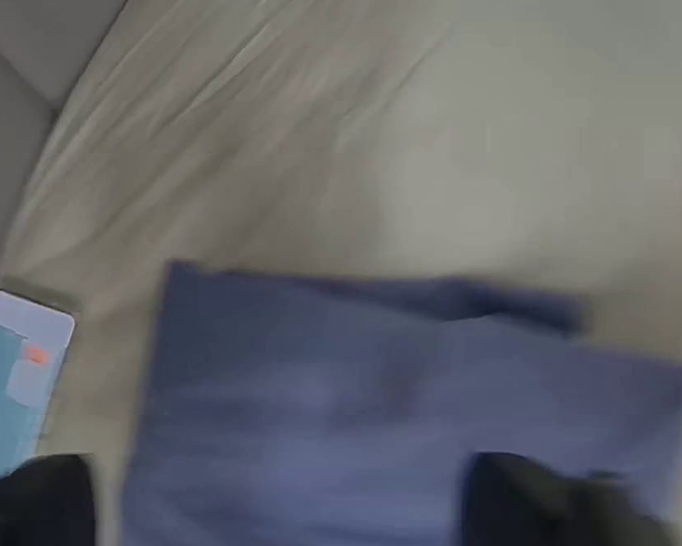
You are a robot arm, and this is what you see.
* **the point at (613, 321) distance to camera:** 19.9 cm
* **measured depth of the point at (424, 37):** 25.3 cm
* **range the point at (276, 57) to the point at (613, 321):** 23.5 cm
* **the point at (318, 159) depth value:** 23.7 cm
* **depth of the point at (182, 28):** 28.1 cm
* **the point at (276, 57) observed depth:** 26.1 cm
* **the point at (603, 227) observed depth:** 21.1 cm
